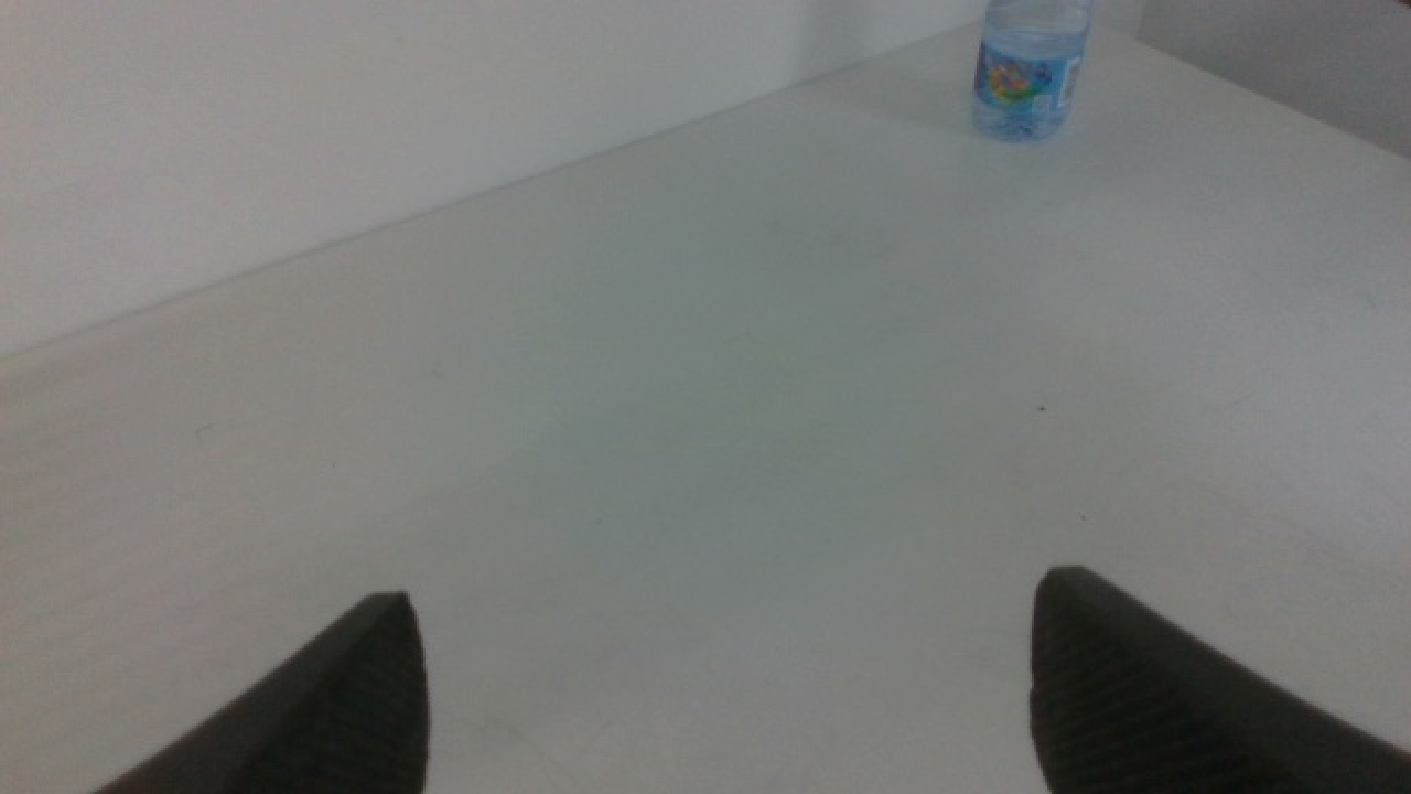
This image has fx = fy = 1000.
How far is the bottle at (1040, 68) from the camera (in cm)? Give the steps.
Physical span ≈ 6.2 cm
Edge pixels: (980, 58), (1078, 75)
Span in the image = √((1078 - 980)² + (75 - 58)²) = 99 px
Depth = focal length · physical span / span in the image = 1000 · 6.2 / 99 = 62.6 cm
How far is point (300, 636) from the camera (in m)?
0.413
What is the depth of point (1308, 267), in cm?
56.2
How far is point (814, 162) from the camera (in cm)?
66.6
